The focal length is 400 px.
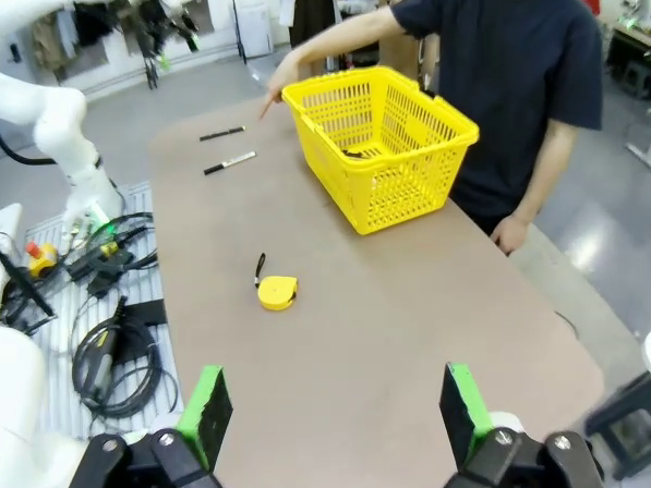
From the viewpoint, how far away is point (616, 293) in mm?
1661

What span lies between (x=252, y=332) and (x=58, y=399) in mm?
501

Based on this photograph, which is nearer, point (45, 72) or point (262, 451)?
point (262, 451)

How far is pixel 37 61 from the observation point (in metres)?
2.95

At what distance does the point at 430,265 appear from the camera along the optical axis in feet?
2.23

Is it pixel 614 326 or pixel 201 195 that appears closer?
pixel 201 195

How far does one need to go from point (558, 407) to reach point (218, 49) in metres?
4.44

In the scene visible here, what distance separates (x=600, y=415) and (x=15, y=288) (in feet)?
6.58

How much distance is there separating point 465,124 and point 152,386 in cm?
76.0

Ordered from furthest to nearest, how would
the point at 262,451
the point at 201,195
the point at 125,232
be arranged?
the point at 125,232, the point at 201,195, the point at 262,451

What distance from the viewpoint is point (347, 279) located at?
668mm

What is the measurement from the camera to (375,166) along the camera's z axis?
58.2 centimetres

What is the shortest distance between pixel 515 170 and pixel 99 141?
332.3cm

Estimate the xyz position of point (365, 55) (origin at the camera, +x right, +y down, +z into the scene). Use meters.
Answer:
(0.327, -1.559, 3.009)

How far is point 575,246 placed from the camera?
74.86 inches

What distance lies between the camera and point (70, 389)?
68.4 cm

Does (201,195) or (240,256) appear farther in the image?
(201,195)

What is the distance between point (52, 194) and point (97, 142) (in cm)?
69.4

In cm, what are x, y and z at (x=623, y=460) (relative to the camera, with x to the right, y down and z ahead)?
(116.4, 84.3, 105.5)

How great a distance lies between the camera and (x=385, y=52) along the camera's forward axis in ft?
6.93

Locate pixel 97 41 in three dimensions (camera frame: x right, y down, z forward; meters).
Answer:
(-2.402, -2.136, 3.301)

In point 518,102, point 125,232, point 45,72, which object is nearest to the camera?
point 518,102

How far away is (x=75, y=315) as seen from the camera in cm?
82.3
